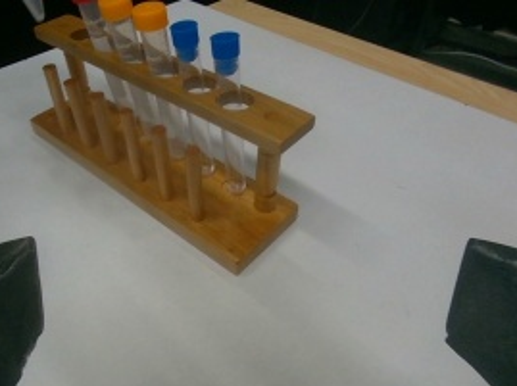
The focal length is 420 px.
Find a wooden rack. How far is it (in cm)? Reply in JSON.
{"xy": [231, 225], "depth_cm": 27.7}
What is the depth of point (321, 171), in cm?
33.4
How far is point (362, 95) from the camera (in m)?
0.407
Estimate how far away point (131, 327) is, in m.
0.246
